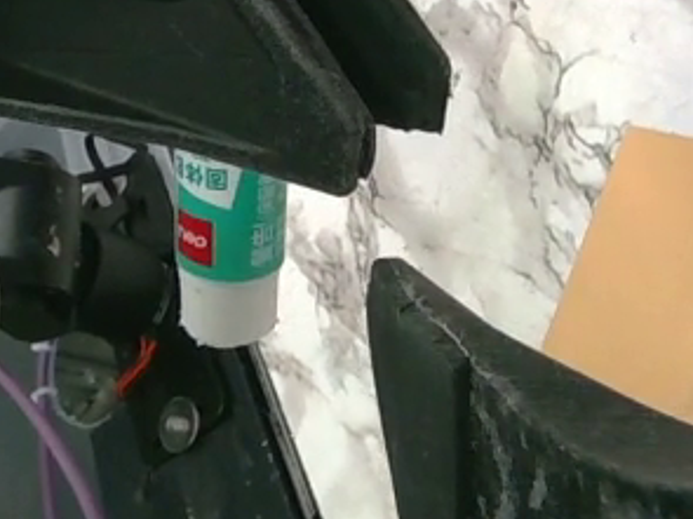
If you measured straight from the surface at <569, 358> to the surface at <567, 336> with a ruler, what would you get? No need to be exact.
1 cm
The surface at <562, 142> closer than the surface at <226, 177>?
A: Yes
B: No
B
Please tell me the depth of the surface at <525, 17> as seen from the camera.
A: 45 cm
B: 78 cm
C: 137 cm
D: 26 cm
A
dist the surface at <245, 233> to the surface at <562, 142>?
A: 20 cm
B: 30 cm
B
